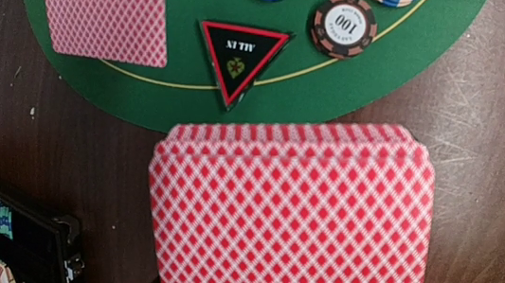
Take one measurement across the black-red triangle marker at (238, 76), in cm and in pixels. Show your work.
Physical span ≈ 5.2 cm
Endpoints: (235, 104), (246, 27)
Apparent span = sqrt((246 - 235)^2 + (104 - 27)^2) = 78 px
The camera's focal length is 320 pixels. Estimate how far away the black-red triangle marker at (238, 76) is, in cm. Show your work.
Distance from the camera = focal length * physical span / apparent span = 320 * 5.2 / 78 = 21.3 cm
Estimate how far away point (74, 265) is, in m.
0.238
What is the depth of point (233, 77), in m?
0.206
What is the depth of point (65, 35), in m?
0.111
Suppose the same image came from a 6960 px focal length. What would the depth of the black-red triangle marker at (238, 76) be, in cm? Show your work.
Distance from the camera = focal length * physical span / apparent span = 6960 * 5.2 / 78 = 464.0 cm
